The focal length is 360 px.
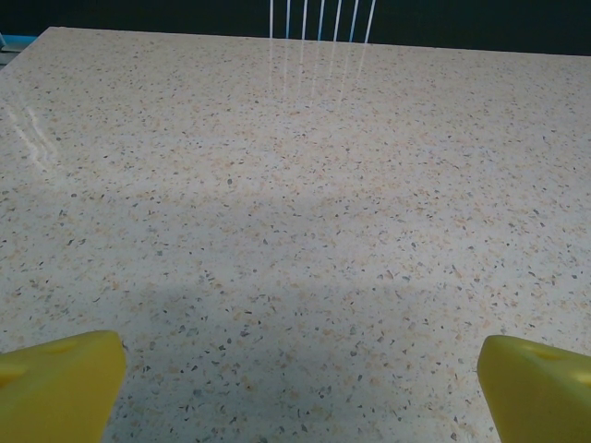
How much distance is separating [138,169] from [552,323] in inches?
10.60

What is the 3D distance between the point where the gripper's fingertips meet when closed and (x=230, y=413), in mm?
80

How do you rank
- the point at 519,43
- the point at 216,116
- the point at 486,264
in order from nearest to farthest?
the point at 486,264, the point at 216,116, the point at 519,43

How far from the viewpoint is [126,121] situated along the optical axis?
0.29m

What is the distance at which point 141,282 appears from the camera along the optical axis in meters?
0.19

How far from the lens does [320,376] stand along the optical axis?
164 mm

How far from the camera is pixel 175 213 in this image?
224 millimetres

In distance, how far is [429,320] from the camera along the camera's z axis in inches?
7.33

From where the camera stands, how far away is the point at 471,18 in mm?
403

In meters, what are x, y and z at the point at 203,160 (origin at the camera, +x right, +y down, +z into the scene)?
(-0.066, -0.044, 0.260)

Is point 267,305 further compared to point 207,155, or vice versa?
point 207,155

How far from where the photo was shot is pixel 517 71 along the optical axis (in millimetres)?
394

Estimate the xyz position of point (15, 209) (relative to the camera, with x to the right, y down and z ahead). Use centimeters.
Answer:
(-17.2, -0.7, 21.8)

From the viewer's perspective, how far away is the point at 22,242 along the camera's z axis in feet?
0.66

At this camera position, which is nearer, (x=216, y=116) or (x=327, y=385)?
(x=327, y=385)

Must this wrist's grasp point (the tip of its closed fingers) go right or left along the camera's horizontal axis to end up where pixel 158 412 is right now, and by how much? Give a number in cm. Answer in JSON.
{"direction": "left", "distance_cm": 5.9}

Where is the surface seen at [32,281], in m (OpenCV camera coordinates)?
(-0.138, 0.032, 0.187)

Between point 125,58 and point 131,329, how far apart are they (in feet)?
0.98

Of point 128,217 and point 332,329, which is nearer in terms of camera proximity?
point 332,329

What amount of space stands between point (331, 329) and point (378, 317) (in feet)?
0.09

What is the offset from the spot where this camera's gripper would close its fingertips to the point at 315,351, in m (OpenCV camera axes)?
(0.008, 0.028, 0.079)

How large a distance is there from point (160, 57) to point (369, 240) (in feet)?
0.96

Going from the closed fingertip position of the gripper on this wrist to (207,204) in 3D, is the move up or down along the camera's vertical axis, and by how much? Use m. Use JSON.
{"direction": "up", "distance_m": 0.045}

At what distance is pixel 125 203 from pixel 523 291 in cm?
24.4

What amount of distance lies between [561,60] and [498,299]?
38.5cm

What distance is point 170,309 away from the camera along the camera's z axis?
18.1cm

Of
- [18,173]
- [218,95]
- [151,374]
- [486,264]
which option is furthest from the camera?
[218,95]
